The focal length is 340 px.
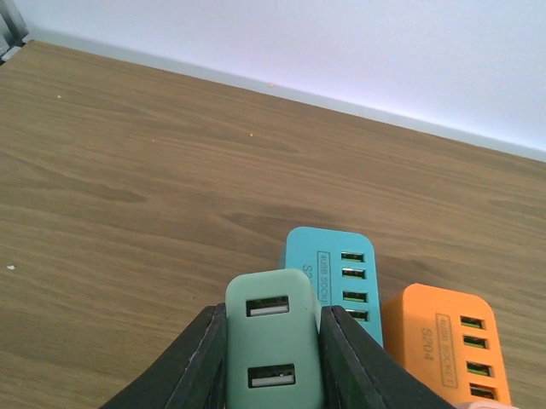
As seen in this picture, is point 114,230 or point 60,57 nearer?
point 114,230

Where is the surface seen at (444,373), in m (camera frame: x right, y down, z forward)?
(0.079, 0.076, 0.152)

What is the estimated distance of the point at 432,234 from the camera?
230mm

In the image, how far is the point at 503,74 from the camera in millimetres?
261

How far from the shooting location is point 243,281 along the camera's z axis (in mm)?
99

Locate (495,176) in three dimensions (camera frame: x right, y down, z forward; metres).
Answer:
(0.181, -0.025, 0.268)

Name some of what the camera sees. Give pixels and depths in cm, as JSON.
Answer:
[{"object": "teal plastic power strip", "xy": [309, 249], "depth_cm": 17.8}, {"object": "pale green plastic charger plug", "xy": [273, 344], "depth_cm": 8.8}]

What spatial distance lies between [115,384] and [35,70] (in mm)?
254

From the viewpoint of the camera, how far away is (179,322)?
0.179 m

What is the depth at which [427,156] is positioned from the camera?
0.271 m

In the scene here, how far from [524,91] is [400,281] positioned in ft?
0.649

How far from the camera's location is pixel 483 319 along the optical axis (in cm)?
16.9

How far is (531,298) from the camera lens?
21.3 centimetres

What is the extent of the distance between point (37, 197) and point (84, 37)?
184mm

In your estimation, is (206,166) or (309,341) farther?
(206,166)

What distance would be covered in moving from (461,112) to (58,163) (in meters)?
0.328

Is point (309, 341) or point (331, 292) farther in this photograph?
point (331, 292)

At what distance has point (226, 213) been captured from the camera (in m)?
0.219
